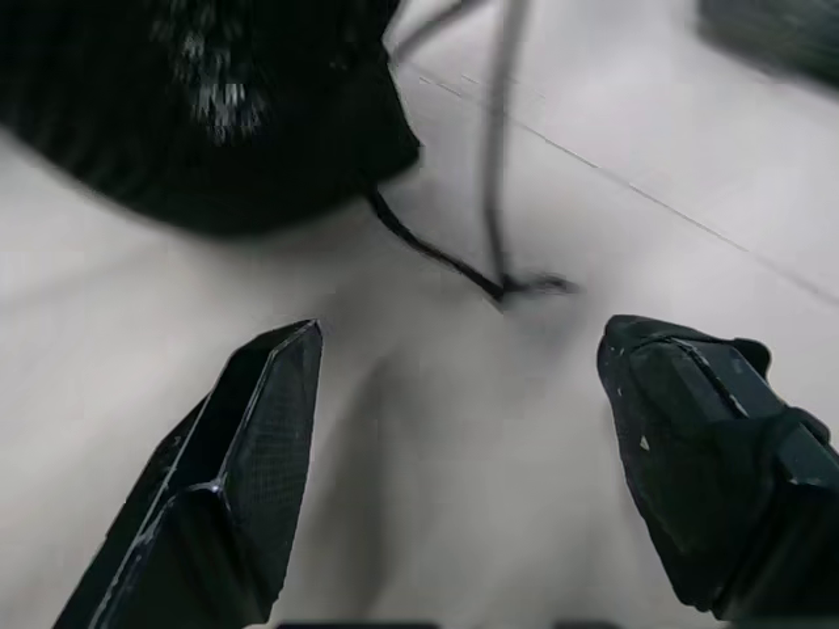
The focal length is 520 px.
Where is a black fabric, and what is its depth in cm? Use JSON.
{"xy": [698, 455], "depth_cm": 6.6}
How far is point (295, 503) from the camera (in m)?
0.079
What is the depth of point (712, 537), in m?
0.065
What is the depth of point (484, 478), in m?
0.108
